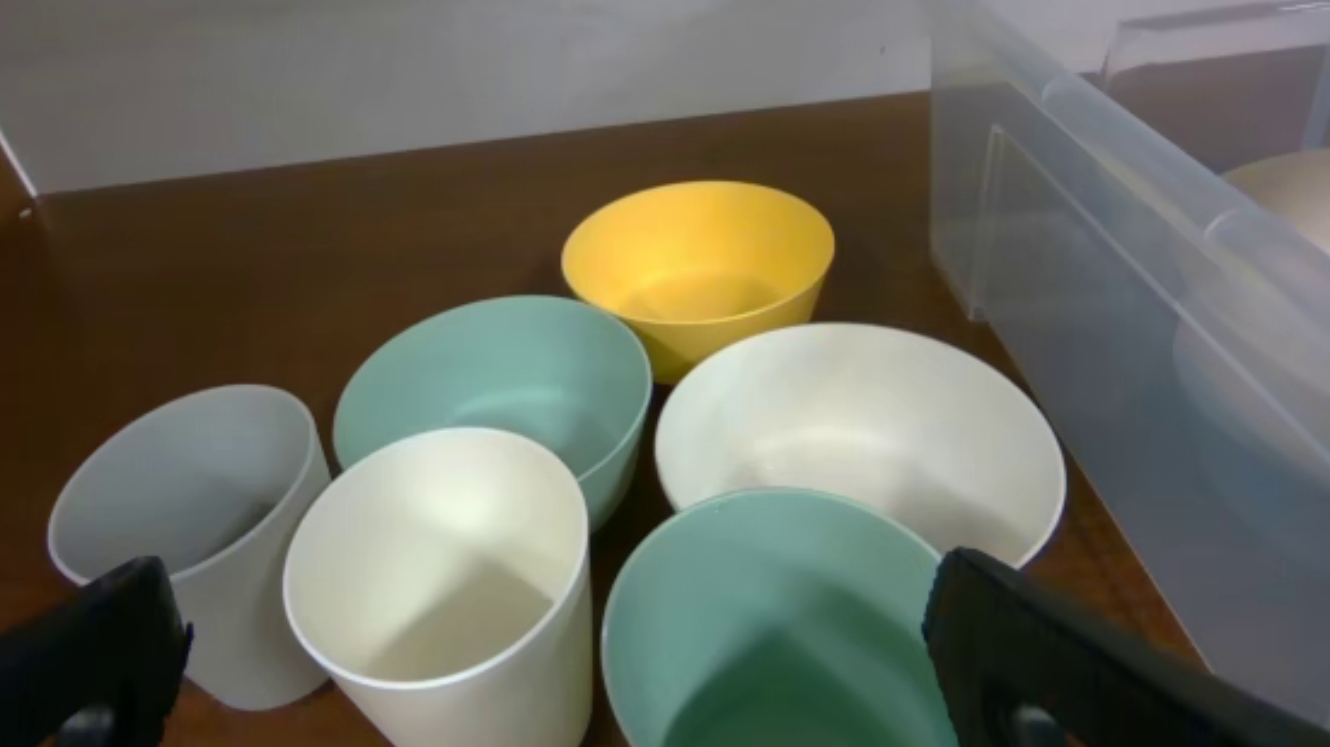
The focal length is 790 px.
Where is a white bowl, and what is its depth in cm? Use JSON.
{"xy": [854, 412], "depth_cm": 29.5}
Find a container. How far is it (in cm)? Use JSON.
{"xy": [1132, 64], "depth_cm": 35.5}
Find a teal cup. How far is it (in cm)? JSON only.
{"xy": [525, 363], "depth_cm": 34.6}
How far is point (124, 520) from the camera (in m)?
0.239
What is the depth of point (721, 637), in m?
0.208
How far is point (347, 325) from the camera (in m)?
0.433
